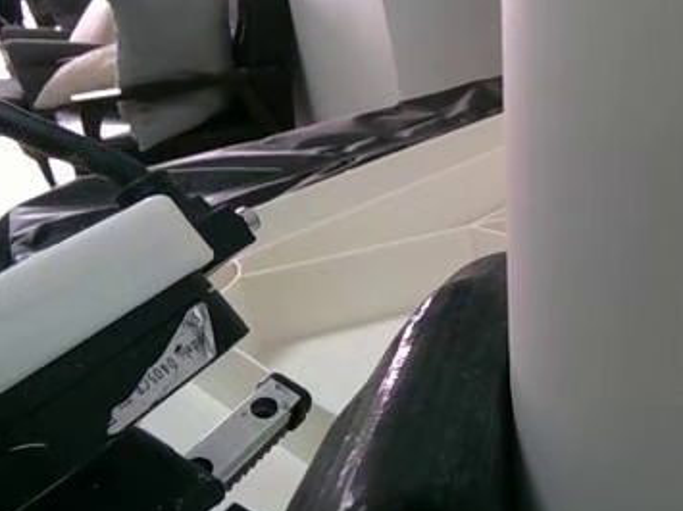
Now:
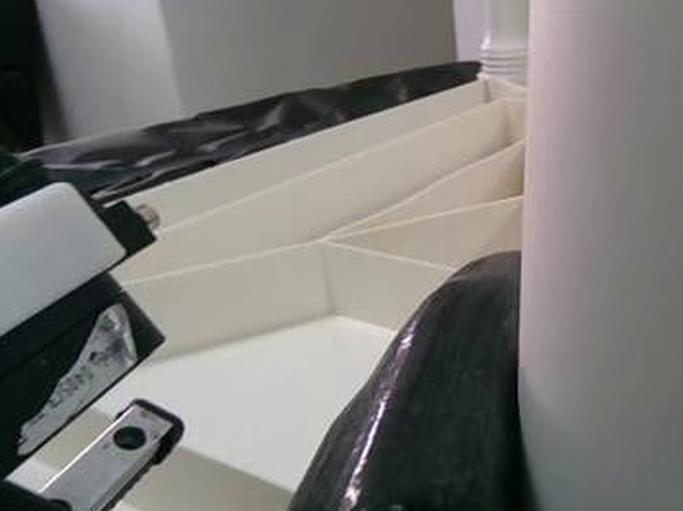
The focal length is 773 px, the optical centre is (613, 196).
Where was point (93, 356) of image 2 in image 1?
[178, 349]
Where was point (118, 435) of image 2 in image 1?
[254, 405]
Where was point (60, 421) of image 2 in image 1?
[146, 406]
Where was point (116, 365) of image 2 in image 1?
[199, 357]
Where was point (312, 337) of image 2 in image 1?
hidden
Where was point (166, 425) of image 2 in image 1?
[295, 397]
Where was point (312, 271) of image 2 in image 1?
[465, 255]
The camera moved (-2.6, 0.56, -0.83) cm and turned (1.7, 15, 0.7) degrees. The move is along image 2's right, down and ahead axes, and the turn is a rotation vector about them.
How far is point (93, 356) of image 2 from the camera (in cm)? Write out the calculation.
Same point in image 1: (178, 349)
Lens distortion: small
With the camera's turn undone = (178, 349) rotated by (-1.7, -15, -0.7) degrees = (-145, 418)
Parallax in x = -145 - 93 = -238 px
Pixels from centre = -145 - 613 = -758 px
Depth = (focal length * move right - pixels from centre * move ahead) / parallax = (773 * (-2.6) - (-758) * (-0.83)) / (-238) = (-2009.8 - 629.14) / (-238) = -2638.94 / (-238) = 11.1 cm
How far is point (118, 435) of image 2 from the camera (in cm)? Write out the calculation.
Same point in image 1: (254, 405)
Lens distortion: small
With the camera's turn undone = (254, 405) rotated by (-1.7, -15, -0.7) degrees = (-36, 477)
Parallax in x = -36 - 118 = -154 px
Pixels from centre = -36 - 613 = -649 px
Depth = (focal length * move right - pixels from centre * move ahead) / parallax = (773 * (-2.6) - (-649) * (-0.83)) / (-154) = (-2009.8 - 538.67) / (-154) = -2548.47 / (-154) = 16.5 cm
